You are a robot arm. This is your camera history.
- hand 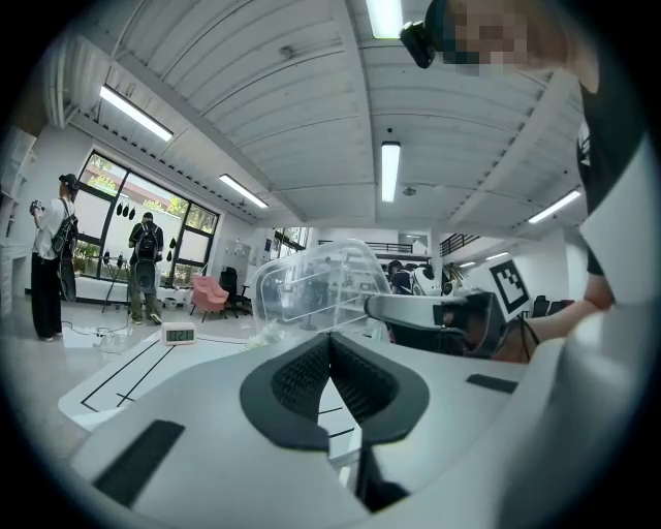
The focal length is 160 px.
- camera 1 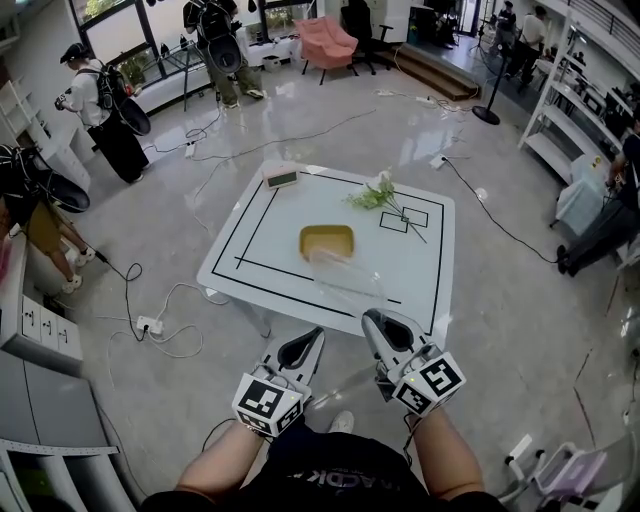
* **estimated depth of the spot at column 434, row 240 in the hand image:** 3.3 metres
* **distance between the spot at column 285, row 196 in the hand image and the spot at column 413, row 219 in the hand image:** 3.1 metres
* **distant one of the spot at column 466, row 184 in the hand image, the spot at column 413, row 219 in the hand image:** The spot at column 413, row 219 in the hand image
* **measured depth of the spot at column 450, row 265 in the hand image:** 4.9 metres
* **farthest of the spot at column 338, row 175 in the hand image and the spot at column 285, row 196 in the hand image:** The spot at column 285, row 196 in the hand image
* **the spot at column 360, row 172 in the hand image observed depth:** 2.3 metres
